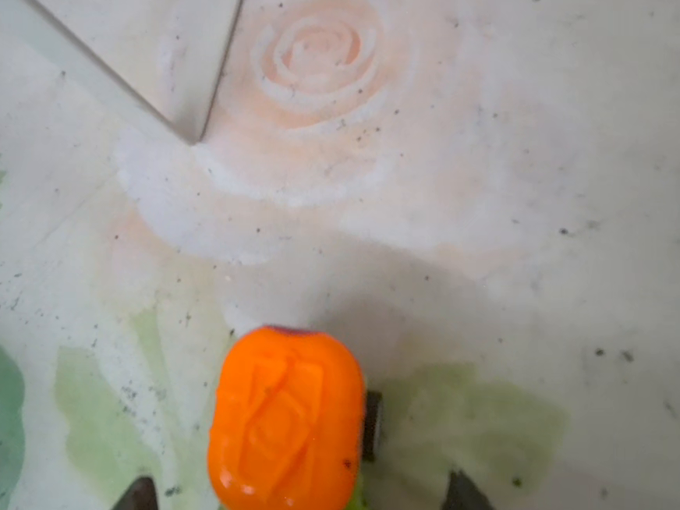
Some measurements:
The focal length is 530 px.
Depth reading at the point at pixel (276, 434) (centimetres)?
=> 8.5 cm, roughly.
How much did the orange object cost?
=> I can't tell from the photo what the orange object cost.
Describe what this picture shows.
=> A shiny orange plastic-looking object with rounded corners and a raised pattern on top rests on a floral surface dotted with dark specks, with the corner of a pale flat object at the upper left and dark tips at the bottom edge.
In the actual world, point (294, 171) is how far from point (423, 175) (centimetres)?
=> Looks like 3.2 cm.
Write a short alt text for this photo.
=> A glossy orange object sits on a pale, speckled surface with a faded rose and leaf pattern.
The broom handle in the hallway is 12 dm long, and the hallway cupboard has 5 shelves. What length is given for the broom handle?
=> 12 dm
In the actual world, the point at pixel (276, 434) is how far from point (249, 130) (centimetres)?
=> Estimated: 7.8 cm.
